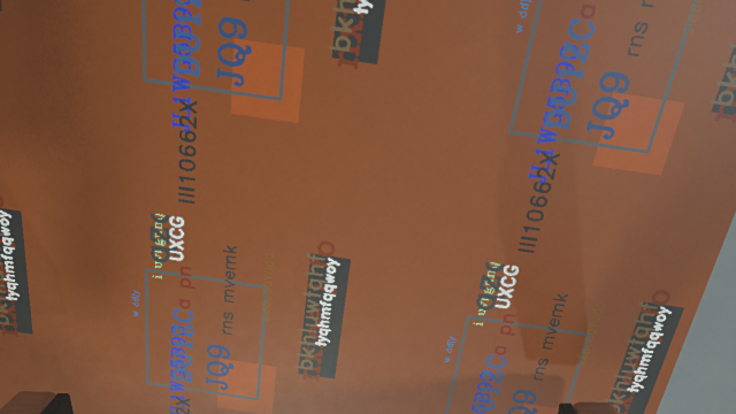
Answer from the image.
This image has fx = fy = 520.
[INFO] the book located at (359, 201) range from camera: 98mm
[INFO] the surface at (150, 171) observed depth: 99mm
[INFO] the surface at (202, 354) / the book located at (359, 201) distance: 49mm
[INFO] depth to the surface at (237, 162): 97mm
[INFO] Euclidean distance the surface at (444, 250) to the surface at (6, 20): 89mm
